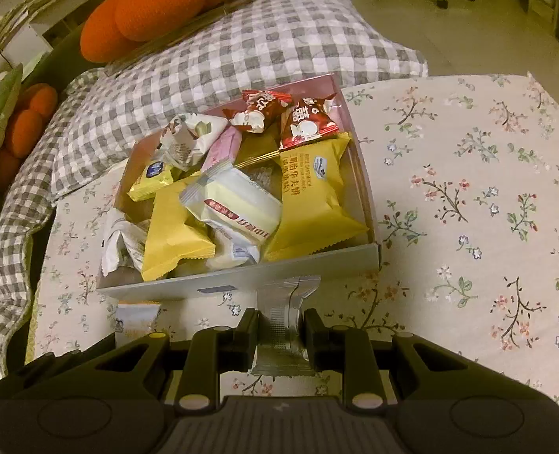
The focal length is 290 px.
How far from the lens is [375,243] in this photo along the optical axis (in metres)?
0.171

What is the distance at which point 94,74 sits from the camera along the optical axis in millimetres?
564

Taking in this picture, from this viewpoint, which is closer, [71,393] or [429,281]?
[71,393]

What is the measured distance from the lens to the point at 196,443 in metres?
0.041

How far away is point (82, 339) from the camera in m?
0.271

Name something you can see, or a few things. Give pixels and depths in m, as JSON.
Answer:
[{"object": "flowered cloth", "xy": [479, 200], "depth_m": 0.208}, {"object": "shallow silver box", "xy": [243, 274], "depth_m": 0.200}, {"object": "silver foil packet", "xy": [286, 315], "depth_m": 0.126}]

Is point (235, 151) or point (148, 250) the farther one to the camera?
point (235, 151)

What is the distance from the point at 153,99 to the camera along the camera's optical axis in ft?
1.127

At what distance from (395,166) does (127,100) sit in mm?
360

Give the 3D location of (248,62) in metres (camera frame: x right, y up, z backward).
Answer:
(-0.037, 0.200, -0.313)

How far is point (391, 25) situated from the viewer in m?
0.968

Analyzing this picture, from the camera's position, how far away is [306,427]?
0.046 metres

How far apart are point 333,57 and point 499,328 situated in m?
0.317

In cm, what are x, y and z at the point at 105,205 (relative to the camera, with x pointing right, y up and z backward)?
(-24.5, 3.4, -36.0)

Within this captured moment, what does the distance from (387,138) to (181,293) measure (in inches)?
9.43

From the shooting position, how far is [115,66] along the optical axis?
41.4 cm

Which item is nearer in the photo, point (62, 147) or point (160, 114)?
point (160, 114)

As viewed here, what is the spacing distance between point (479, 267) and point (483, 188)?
75mm
